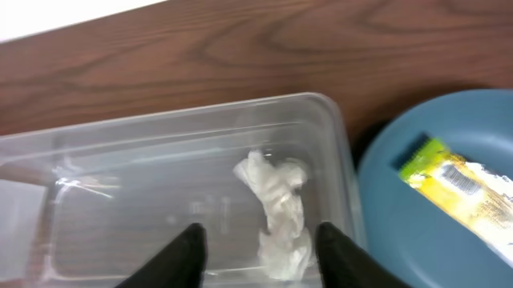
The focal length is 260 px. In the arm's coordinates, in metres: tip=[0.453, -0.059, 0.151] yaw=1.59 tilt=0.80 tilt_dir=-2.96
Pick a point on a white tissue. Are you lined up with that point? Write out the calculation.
White tissue: pixel (273, 181)
Going straight down, the gripper lands at: (283, 234)
Offset right in the image ≈ -0.008 m
Offset up in the image ≈ 0.046 m
Image right, in the arm's axes = (cos(yaw), sin(yaw)) = (cos(1.59), sin(1.59)) = (-0.019, 1.000)
Image up, in the arm's axes = (-sin(yaw), cos(yaw)) = (-1.000, -0.019)
Move = offset right × image right + offset up × image up = -0.008 × (-0.019, 1.000) + 0.046 × (-1.000, -0.019) = (-0.046, -0.009) m
Goal = tip + move = (0.453, -0.059) + (-0.046, -0.009) = (0.407, -0.068) m
Length of the move = √((-0.046)² + (-0.009)²) = 0.047 m
Lined up (within 0.02 m)? 0.047 ≥ 0.02, so no
